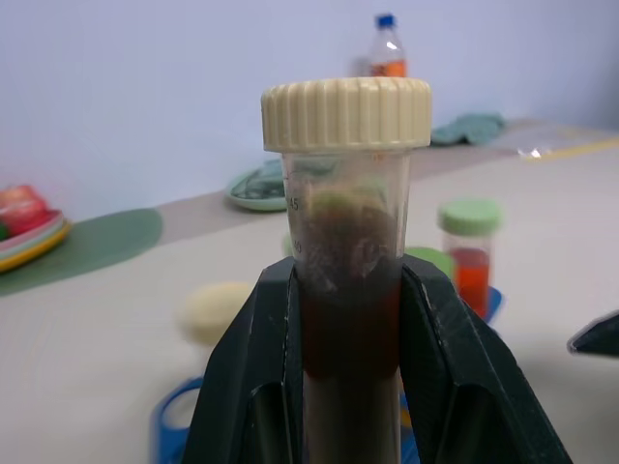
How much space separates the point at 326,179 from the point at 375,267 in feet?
0.067

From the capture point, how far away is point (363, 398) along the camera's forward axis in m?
0.086

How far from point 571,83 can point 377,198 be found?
1030 millimetres

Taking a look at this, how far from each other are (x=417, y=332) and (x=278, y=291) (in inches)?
1.10

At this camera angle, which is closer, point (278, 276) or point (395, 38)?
point (278, 276)

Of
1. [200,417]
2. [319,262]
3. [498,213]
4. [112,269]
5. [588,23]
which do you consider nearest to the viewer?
[200,417]

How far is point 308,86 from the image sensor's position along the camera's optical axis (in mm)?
67

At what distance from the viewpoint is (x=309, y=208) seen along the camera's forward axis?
0.076 metres

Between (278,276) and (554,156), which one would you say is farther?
(554,156)

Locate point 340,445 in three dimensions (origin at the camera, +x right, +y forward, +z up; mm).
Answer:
(7, 90, -51)

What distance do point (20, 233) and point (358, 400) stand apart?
0.607 meters

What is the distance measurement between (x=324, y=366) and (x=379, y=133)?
0.168 ft

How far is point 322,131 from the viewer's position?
68 mm

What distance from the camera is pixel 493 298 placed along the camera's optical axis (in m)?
0.257

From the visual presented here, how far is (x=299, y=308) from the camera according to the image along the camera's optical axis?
0.270 feet

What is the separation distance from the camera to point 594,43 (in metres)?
0.838

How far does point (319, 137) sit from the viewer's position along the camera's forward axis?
6.8 cm

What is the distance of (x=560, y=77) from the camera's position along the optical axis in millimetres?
843

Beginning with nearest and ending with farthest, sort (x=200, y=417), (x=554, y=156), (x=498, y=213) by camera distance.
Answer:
(x=200, y=417), (x=498, y=213), (x=554, y=156)

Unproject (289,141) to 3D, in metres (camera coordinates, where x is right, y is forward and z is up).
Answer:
(-0.004, 0.071, 0.017)

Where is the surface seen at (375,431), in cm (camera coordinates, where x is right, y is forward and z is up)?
(1.6, 9.0, -4.7)

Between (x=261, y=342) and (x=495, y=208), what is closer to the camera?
(x=261, y=342)

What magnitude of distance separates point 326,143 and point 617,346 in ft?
0.650
